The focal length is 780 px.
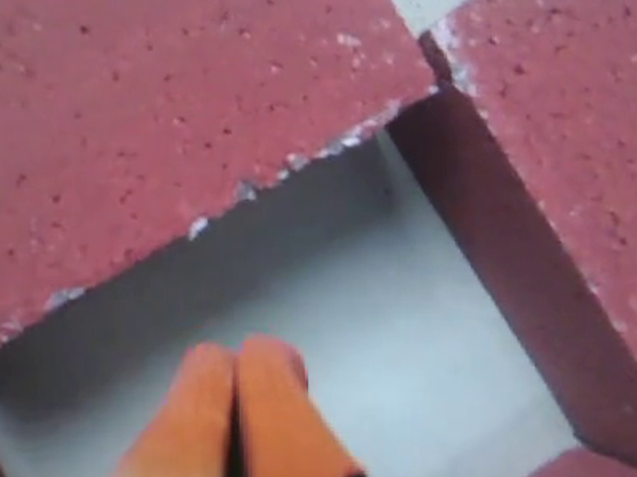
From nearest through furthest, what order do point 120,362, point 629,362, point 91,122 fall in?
point 91,122
point 629,362
point 120,362

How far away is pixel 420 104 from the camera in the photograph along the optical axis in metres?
0.182

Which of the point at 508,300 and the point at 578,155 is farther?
the point at 508,300

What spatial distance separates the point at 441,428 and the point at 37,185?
0.120m

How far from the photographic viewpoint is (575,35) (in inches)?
6.56

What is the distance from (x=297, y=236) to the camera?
7.93 inches

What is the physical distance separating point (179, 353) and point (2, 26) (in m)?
0.090

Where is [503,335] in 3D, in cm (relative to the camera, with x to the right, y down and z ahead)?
(4.7, 2.5, 21.1)

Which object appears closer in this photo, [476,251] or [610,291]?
[610,291]

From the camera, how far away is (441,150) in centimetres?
18.6

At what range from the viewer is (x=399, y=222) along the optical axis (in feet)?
0.680

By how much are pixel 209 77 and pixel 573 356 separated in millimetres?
105

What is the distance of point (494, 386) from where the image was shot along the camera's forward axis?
8.28 inches

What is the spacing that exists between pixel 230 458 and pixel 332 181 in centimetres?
11.6

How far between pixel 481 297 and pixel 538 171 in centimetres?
5.5

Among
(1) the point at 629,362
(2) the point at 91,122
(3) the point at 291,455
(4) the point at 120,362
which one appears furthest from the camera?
(4) the point at 120,362

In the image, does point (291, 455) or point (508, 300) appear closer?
point (291, 455)

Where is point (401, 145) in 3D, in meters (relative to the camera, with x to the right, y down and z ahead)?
(0.021, -0.024, 0.204)

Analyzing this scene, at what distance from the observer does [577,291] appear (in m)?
0.170

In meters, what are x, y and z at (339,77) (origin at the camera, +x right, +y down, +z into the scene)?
(0.004, -0.032, 0.156)

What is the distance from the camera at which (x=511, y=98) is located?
16.3cm

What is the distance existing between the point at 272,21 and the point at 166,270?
0.235 ft

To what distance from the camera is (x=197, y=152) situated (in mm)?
149
